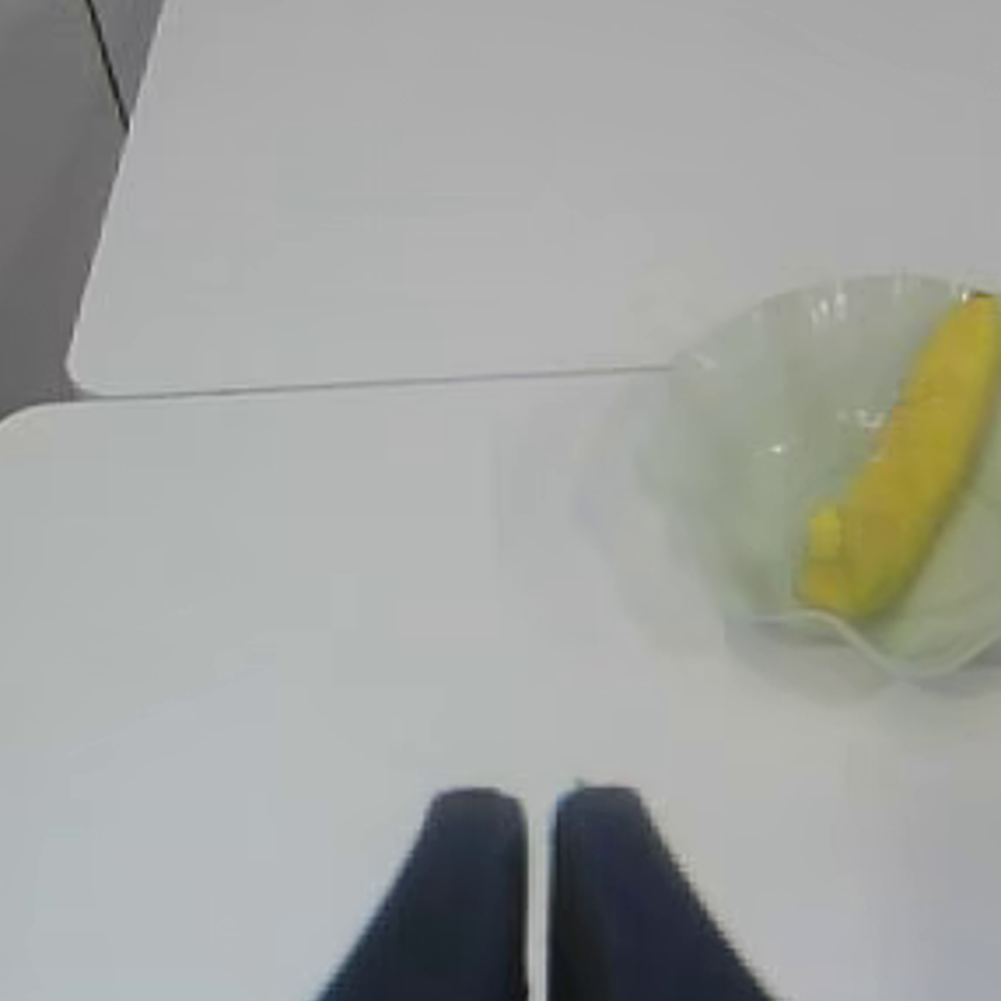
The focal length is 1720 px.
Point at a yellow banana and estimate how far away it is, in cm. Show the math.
Position in the image: (869, 544)
Endpoints: (879, 438), (958, 490)
Size in pixels = √((958 − 879)² + (490 − 438)²) = 95 px
Actual size ≈ 3.8 cm
Distance from the camera = focal length × actual size ÷ size in pixels = 1720 × 3.8 ÷ 95 = 68.8 cm
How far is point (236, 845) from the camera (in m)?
0.656
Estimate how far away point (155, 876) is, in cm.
65.0
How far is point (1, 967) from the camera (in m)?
0.628
